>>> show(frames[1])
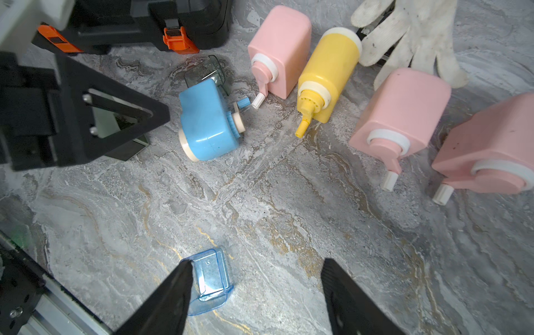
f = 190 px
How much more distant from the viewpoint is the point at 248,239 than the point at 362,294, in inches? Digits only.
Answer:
6.9
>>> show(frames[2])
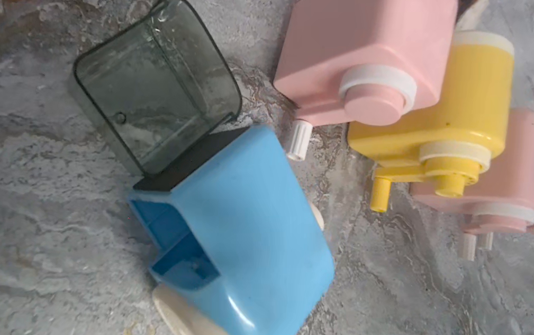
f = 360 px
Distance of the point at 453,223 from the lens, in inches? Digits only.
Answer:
13.2
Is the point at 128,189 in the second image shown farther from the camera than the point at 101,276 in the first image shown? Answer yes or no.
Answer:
No.
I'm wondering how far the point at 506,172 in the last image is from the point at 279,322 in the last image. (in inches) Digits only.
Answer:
7.5
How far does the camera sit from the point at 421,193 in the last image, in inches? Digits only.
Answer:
11.1
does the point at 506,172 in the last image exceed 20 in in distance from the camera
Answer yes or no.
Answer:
No.
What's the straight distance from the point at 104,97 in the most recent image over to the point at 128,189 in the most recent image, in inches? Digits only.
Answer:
1.5
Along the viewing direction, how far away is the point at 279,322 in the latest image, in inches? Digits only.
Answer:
5.3
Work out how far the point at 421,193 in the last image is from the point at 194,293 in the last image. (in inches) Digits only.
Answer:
8.6
